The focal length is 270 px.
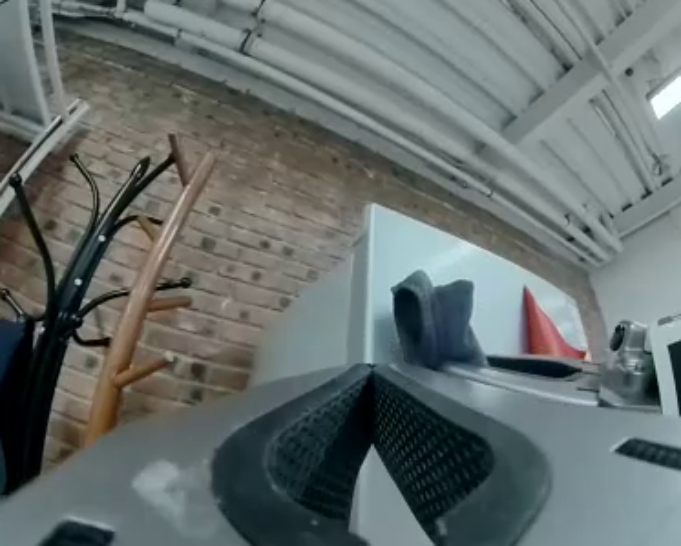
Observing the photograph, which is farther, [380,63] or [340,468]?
[380,63]

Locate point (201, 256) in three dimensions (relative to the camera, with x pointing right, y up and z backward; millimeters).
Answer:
(-408, 40, -778)

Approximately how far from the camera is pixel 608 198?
182.4 centimetres

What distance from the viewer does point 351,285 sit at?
0.850ft

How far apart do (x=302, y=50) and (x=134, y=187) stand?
96.4 cm

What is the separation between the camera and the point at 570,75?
3.257 ft

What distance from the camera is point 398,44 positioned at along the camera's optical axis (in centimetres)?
110.9

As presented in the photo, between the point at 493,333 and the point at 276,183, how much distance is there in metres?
0.918

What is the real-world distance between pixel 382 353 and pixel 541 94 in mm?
1881

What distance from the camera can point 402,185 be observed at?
4.427 feet

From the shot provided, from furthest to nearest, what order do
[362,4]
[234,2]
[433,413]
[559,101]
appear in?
1. [559,101]
2. [362,4]
3. [234,2]
4. [433,413]

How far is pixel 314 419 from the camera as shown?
8.2cm

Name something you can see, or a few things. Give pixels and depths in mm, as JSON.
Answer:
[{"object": "fridge", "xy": [406, 243], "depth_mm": 271}, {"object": "cloth", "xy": [437, 318], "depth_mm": 178}]

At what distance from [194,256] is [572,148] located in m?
2.366

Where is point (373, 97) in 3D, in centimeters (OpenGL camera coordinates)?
(13.5, 76.8, -105.8)

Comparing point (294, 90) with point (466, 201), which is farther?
point (466, 201)

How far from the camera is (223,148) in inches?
37.09

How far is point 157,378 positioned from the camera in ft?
2.026
